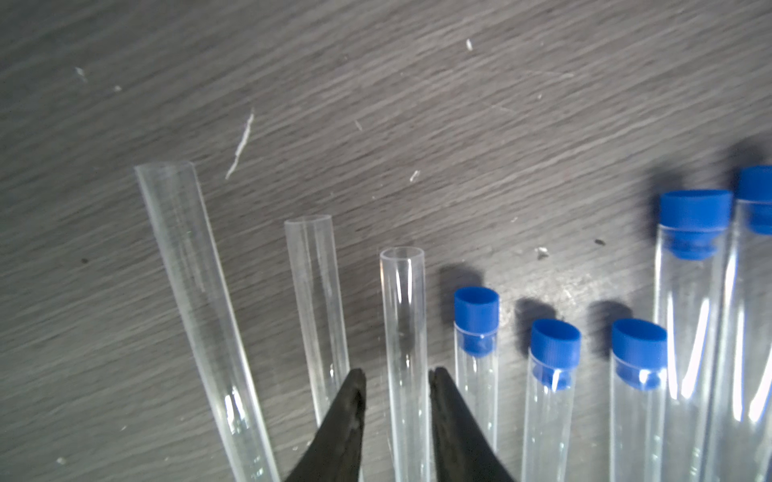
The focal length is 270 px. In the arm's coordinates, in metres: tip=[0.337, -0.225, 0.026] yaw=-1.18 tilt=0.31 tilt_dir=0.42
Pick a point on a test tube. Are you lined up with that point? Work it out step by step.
Test tube: pixel (556, 337)
Going straight down, the gripper lands at: (389, 364)
Gap right in the image: about 0.056 m
Gap up in the image: about 0.018 m
Image right, in the arm's axes = (cos(yaw), sin(yaw)) = (cos(-1.18), sin(-1.18)) = (0.381, -0.925)
Image up, in the arm's axes = (-sin(yaw), cos(yaw)) = (0.925, 0.381)
Move = gap right * image right + gap up * image up = 0.056 * (0.381, -0.925) + 0.018 * (0.925, 0.381) = (0.038, -0.045) m
New position = tip + move = (0.337, -0.225) + (0.038, -0.045) = (0.375, -0.270) m
Length of the move = sqrt(0.038^2 + (-0.045)^2) = 0.059 m
Lined up (within 0.02 m)? 0.059 >= 0.02, so no
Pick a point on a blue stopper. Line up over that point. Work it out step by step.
Blue stopper: pixel (475, 303)
Going straight down, the gripper lands at: (389, 364)
Gap right in the image: about 0.028 m
Gap up in the image: about 0.029 m
Image right, in the arm's axes = (cos(yaw), sin(yaw)) = (cos(-1.18), sin(-1.18)) = (0.381, -0.925)
Image up, in the arm's axes = (-sin(yaw), cos(yaw)) = (0.925, 0.381)
Move = gap right * image right + gap up * image up = 0.028 * (0.381, -0.925) + 0.029 * (0.925, 0.381) = (0.037, -0.015) m
New position = tip + move = (0.337, -0.225) + (0.037, -0.015) = (0.374, -0.240) m
Length of the move = sqrt(0.037^2 + (-0.015)^2) = 0.040 m
Already lined up (within 0.02 m)? 0.040 >= 0.02, so no
